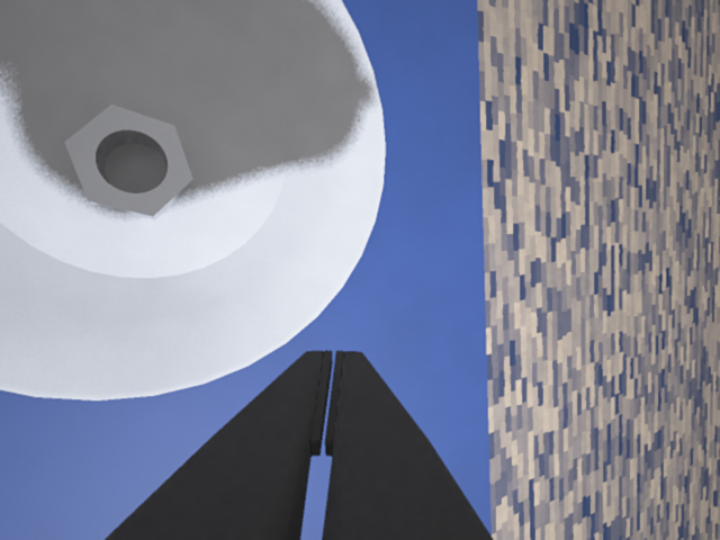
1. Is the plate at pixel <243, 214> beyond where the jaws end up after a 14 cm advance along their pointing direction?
no
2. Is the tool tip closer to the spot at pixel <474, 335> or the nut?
Should be the nut.
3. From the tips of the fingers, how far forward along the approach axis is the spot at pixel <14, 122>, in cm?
Roughly 6.6 cm ahead of the tips.
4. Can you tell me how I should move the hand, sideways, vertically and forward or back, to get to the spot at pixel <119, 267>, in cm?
Should be 10.0 cm to the left, 0.0 cm up and 5.8 cm forward.
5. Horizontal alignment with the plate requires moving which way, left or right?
From what I can see, left.
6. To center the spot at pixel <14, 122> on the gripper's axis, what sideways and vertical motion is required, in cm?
The move is 13.0 cm to the left and 5.9 cm up.
